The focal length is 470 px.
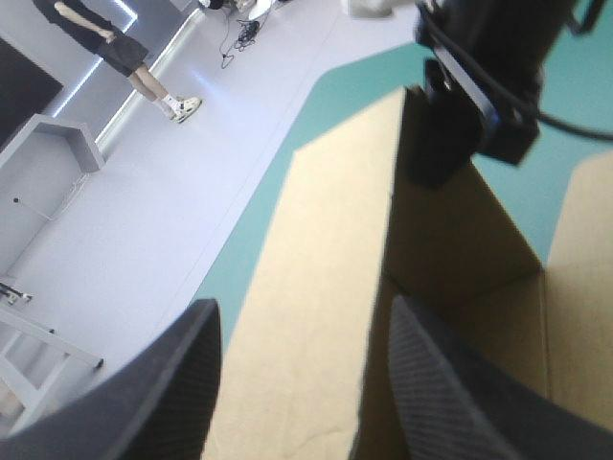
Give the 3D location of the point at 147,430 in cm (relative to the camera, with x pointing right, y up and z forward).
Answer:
(-2.2, -3.2, 6.9)

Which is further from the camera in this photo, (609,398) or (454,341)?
(609,398)

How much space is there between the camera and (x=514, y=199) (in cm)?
41.2

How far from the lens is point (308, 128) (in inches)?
30.28

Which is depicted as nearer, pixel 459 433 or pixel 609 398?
pixel 459 433

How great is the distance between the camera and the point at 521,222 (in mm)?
391

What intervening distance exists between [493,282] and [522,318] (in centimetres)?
3.2

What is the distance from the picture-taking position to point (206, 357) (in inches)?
4.06

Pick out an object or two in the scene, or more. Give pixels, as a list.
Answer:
- wall [326,287]

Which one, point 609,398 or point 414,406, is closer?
point 414,406

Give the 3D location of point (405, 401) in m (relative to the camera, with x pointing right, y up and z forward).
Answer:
(0.022, -0.043, 0.104)

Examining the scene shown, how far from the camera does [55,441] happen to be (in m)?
0.063

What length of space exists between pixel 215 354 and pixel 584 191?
1.147ft

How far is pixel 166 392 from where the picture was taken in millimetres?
78

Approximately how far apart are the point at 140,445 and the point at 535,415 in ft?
0.183

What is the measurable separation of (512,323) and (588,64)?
0.269 metres

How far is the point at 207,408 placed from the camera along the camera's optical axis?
10.5 cm

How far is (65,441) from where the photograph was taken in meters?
0.062
